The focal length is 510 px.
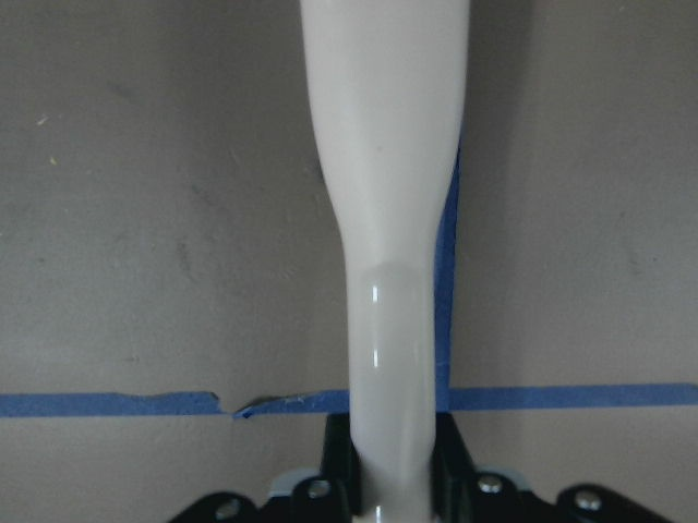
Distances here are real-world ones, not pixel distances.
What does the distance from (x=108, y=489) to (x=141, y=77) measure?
0.16 m

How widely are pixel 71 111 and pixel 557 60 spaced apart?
161mm

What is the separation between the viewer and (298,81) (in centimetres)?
16.6

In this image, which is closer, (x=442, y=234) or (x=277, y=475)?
(x=442, y=234)

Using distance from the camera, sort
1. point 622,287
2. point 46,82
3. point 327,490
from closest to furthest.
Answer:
point 327,490, point 46,82, point 622,287

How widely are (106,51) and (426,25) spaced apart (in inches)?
4.19

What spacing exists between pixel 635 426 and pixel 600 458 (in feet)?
0.06

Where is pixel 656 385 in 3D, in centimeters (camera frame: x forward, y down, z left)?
(20.0, 4.8, -12.1)

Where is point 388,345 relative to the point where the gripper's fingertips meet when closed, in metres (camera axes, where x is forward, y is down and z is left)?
(-0.037, -0.038, 0.003)

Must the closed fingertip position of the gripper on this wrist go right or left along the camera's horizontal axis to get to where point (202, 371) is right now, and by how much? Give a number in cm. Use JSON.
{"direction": "left", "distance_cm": 6.8}

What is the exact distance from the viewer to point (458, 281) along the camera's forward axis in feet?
0.61

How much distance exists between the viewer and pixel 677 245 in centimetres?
18.5

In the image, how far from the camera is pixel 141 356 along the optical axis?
189mm

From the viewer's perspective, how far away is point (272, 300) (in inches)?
7.29

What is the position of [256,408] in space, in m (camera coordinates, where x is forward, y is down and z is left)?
(0.196, 0.056, 0.036)

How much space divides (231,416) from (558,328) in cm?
13.0

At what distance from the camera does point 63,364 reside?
18.9cm

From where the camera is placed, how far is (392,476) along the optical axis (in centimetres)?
12.5

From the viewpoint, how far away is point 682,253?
18.6 cm

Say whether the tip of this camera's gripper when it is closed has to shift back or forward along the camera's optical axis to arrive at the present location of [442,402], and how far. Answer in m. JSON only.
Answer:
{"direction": "forward", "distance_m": 0.038}

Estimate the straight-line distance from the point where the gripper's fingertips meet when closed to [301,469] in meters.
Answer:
0.06

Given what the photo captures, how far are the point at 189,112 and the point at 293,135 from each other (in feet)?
0.12

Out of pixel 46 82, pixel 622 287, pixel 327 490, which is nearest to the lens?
pixel 327 490

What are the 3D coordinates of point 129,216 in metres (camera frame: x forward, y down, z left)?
(0.175, -0.016, 0.077)

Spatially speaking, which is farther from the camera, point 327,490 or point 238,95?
point 238,95

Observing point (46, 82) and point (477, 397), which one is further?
point (477, 397)

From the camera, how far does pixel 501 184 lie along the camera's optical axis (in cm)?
17.6
